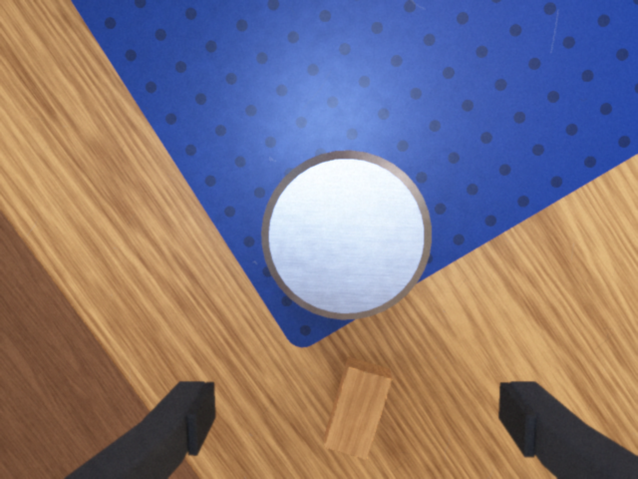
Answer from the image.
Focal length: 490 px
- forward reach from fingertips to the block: 19 cm
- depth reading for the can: 21 cm
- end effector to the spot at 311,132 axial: 21 cm
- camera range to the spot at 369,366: 32 cm
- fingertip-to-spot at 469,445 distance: 26 cm
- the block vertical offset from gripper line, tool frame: 10 cm down
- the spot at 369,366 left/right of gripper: right
